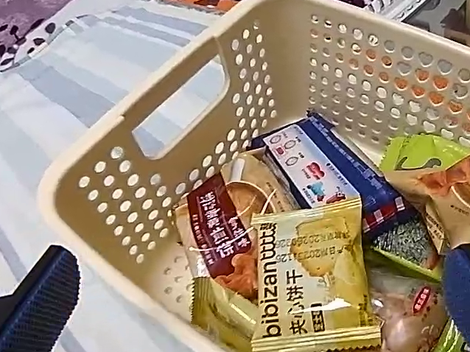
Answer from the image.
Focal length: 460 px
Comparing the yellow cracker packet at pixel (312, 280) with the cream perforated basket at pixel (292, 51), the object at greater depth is the cream perforated basket.
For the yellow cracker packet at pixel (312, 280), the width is 4.6 cm.
